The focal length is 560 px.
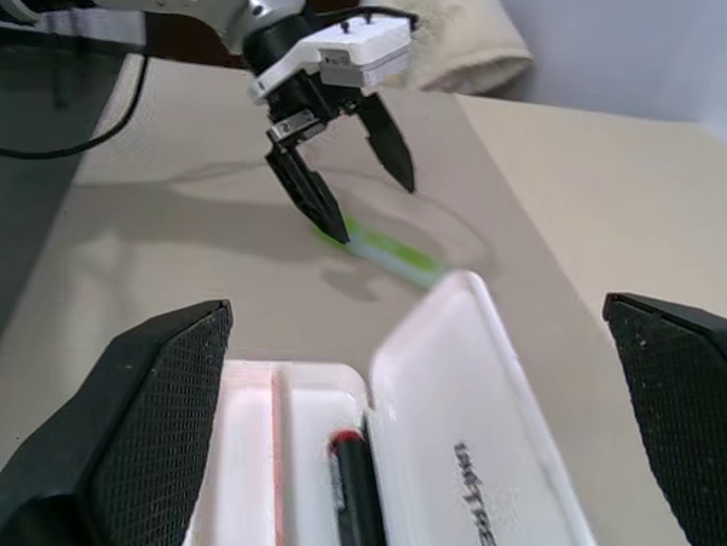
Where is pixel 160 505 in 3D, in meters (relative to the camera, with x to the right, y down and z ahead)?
(-0.025, 0.029, 0.070)

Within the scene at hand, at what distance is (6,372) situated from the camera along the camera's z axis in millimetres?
297

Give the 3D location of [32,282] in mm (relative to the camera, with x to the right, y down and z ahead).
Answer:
(-204, 6, 347)

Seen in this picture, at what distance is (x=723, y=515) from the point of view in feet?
0.22

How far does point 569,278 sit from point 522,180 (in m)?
0.15

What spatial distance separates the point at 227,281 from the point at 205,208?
8.1 centimetres

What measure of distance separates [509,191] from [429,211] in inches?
4.09

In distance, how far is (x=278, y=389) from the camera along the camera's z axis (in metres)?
0.30

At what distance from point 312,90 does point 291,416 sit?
0.619 ft

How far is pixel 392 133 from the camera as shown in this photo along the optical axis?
401mm

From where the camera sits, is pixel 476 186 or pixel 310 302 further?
pixel 476 186

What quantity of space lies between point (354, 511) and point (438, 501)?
0.128 feet

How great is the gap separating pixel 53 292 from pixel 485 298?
0.26 metres

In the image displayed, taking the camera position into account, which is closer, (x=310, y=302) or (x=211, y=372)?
(x=211, y=372)

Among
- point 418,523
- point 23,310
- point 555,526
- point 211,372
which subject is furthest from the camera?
point 23,310

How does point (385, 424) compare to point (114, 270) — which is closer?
point (385, 424)

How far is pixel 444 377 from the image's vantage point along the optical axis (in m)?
0.26

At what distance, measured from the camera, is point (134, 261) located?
1.225ft

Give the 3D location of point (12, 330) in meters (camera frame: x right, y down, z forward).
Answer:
(-0.199, 0.032, 0.318)

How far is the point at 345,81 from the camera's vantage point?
0.31 metres

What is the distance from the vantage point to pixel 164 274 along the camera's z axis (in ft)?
1.21

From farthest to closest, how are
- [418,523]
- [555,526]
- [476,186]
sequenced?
[476,186], [418,523], [555,526]

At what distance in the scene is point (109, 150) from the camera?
1.504ft
